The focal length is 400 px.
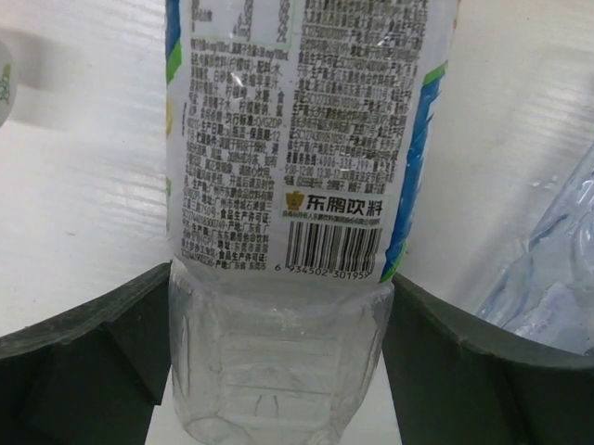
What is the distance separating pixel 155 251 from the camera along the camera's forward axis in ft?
0.527

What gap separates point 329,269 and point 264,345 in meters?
0.030

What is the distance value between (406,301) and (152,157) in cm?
10.2

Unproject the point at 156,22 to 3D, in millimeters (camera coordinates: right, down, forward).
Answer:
(-46, -65, 131)

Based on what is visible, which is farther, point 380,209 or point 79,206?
point 79,206

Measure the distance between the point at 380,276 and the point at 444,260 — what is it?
3.08 inches

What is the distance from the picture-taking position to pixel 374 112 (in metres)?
0.081

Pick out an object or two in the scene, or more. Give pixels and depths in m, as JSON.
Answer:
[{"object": "printed bottle", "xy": [281, 139], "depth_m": 0.083}]

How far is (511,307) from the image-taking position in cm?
17.7

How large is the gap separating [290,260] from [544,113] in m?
0.116

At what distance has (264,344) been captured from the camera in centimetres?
10.7

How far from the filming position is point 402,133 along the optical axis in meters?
0.085

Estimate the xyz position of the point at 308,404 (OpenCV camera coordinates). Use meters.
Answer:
(0.003, 0.054, 0.117)

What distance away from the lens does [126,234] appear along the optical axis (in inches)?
6.19

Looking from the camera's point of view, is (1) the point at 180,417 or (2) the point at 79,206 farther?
(2) the point at 79,206

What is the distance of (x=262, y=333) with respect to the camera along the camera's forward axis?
0.344 ft

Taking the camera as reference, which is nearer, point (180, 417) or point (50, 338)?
point (50, 338)

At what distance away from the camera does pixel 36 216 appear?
0.503 feet
